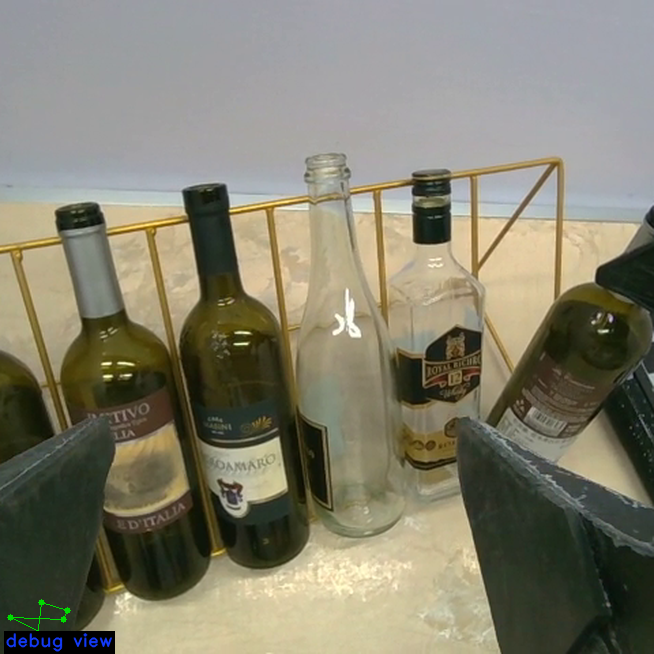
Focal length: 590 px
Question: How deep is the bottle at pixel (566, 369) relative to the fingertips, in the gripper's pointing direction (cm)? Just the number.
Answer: 18.7

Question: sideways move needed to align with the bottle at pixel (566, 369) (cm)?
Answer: right by 19.4

